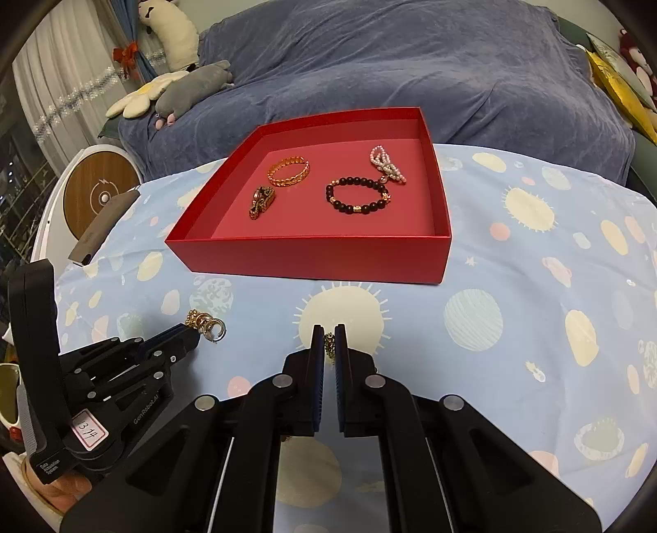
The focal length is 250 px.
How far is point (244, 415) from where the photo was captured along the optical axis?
0.201ft

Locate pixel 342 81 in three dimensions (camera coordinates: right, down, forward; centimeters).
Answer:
(4.0, -55.9, 61.7)

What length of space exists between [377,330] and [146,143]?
4.326ft

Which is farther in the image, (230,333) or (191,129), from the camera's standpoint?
(191,129)

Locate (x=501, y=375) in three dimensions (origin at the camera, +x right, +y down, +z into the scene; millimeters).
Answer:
(113, 71, 125)

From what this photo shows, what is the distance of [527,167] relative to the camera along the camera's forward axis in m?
0.237

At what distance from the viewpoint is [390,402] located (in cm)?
6.8

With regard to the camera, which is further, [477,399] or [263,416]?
[477,399]

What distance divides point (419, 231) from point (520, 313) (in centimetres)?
10.9

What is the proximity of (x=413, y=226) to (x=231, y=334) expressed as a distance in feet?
0.583

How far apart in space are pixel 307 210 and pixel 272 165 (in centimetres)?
13.4

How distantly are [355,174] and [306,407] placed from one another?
258 mm

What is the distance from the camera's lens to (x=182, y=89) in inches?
31.60

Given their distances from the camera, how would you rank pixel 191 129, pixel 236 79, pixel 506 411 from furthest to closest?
pixel 236 79 → pixel 191 129 → pixel 506 411

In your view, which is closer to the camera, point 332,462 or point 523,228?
point 332,462

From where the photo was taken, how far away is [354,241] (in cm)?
15.4

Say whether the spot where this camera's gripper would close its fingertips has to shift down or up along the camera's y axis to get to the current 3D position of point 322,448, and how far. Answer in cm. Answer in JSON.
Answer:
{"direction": "down", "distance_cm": 7.4}

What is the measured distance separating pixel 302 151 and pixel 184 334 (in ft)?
0.948

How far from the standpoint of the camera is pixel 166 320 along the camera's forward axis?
0.675ft

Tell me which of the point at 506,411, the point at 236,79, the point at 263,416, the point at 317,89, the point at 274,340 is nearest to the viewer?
the point at 263,416

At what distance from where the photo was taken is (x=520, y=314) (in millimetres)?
144

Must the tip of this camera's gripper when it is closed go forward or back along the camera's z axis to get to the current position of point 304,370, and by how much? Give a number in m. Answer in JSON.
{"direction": "back", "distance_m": 0.040}

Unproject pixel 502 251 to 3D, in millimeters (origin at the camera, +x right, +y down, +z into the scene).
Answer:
(147, -12, 178)

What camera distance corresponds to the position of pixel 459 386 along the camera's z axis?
0.130 meters

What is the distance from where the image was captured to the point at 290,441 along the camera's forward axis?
0.425 ft

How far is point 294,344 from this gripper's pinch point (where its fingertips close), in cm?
5.3

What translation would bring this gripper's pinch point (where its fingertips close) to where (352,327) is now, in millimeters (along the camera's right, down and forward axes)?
(15, 6, 42)
